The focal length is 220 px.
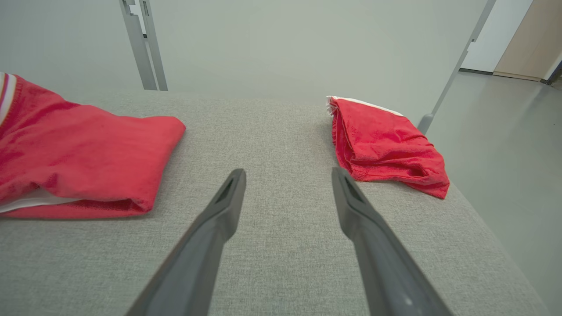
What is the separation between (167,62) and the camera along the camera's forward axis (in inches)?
27.15

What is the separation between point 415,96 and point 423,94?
2.7 cm

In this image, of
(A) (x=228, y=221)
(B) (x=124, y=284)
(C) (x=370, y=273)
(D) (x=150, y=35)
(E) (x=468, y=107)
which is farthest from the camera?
(E) (x=468, y=107)

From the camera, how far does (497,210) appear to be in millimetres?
1081

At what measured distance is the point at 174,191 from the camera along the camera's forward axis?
228mm

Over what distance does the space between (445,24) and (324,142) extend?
0.646m

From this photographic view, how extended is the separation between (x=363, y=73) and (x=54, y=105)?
75.4cm

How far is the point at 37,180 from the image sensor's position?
0.170 m

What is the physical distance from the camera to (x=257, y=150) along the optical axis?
0.976ft

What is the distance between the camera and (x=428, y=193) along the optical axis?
0.278 metres

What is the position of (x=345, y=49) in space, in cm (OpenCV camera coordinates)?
(20.4, -33.8, 67.5)

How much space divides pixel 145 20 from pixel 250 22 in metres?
0.303

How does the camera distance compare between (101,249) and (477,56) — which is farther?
(477,56)

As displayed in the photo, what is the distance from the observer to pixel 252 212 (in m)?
0.221

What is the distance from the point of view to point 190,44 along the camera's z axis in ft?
2.162

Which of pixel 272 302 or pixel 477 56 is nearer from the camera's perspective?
pixel 272 302

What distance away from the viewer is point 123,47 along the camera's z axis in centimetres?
65.3

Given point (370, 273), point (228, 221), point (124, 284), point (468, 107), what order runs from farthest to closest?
point (468, 107) → point (124, 284) → point (228, 221) → point (370, 273)

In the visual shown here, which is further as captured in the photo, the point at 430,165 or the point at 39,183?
the point at 430,165

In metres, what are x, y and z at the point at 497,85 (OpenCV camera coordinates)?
(2.744, -0.914, 2.634)

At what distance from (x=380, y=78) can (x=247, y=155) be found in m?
0.643

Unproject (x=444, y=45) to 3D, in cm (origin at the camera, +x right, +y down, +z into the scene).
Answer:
(52.2, -35.6, 67.2)

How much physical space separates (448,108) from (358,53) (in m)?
1.796
